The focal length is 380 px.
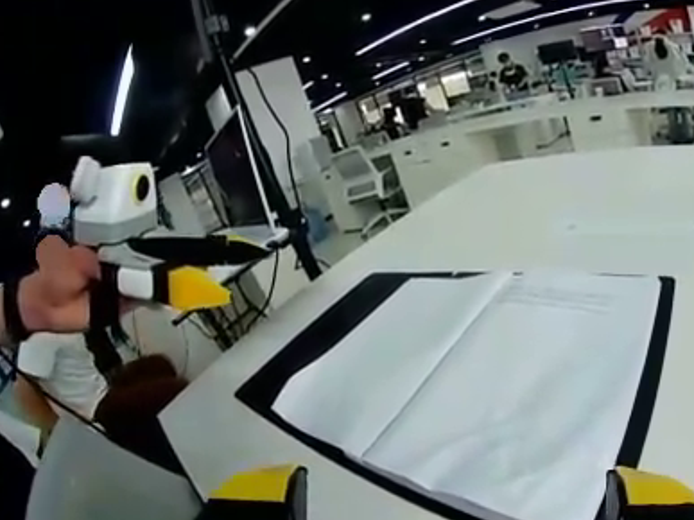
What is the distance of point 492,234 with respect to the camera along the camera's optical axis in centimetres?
61.4

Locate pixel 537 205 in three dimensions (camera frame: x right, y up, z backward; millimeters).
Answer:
(356, 114, -657)

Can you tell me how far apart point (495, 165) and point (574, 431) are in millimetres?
1058

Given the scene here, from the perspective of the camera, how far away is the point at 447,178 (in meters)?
2.784

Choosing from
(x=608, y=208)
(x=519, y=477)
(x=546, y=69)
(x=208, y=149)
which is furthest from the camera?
(x=546, y=69)

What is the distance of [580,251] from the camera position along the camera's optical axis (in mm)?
433

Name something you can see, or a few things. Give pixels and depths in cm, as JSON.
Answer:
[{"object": "folder", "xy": [488, 366], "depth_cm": 30.8}]

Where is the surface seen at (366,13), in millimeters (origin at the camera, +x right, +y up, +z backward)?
(25, 3325, -4361)

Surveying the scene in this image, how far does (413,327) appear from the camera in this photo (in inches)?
17.33

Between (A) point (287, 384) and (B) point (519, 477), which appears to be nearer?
(B) point (519, 477)

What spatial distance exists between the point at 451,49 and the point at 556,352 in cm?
644.4

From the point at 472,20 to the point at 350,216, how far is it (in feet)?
13.775

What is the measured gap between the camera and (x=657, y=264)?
32.9 cm

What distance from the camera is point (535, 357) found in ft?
0.954

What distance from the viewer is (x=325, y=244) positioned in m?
4.050

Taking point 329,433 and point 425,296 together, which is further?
point 425,296

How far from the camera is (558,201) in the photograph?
629 mm

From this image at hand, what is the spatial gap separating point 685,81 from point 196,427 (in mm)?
4823
